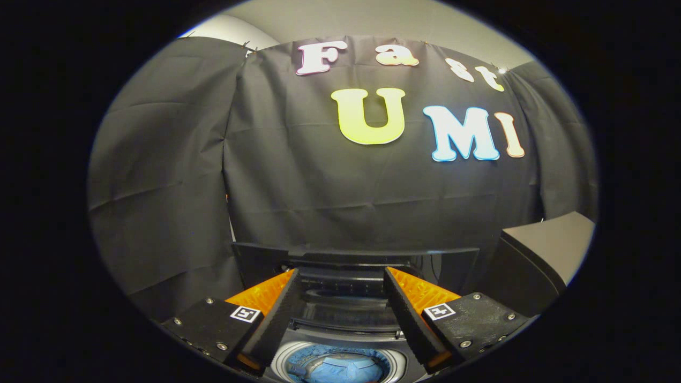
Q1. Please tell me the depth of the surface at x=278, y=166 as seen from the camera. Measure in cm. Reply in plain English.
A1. Maybe 65.8 centimetres.

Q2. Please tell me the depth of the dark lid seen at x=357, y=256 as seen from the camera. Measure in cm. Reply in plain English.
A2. Maybe 18.0 centimetres.

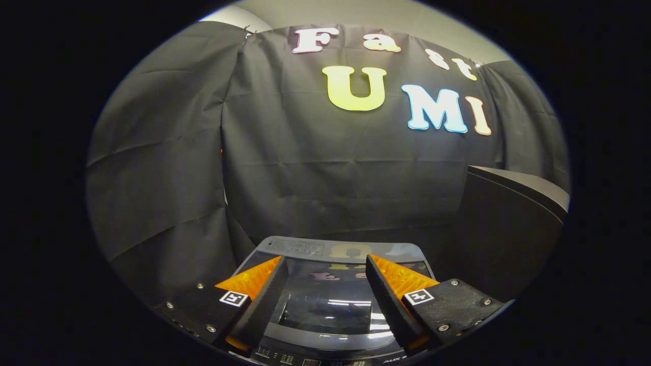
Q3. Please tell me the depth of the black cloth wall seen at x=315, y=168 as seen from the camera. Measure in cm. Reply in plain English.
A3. Maybe 72.5 centimetres.

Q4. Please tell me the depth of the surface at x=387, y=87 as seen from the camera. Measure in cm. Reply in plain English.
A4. Maybe 66.2 centimetres.

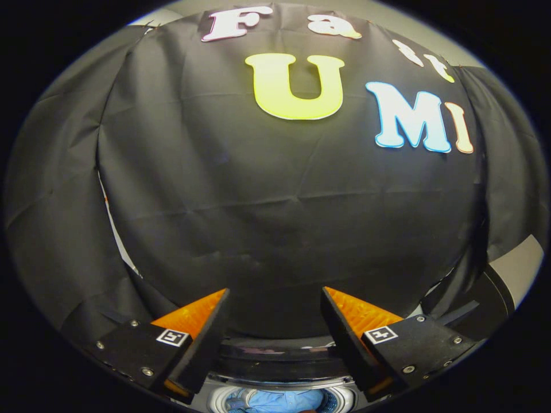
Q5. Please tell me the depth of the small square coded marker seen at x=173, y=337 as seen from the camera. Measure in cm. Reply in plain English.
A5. Maybe 5.8 centimetres.

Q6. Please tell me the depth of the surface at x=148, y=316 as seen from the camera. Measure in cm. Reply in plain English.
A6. Maybe 43.2 centimetres.

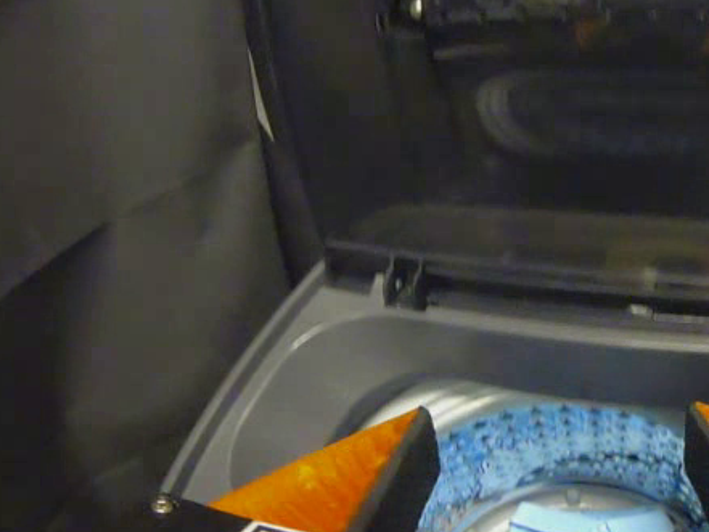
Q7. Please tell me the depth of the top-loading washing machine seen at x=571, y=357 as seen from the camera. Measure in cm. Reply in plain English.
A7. Maybe 24.4 centimetres.

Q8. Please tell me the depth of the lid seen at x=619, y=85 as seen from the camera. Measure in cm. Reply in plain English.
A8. Maybe 19.3 centimetres.

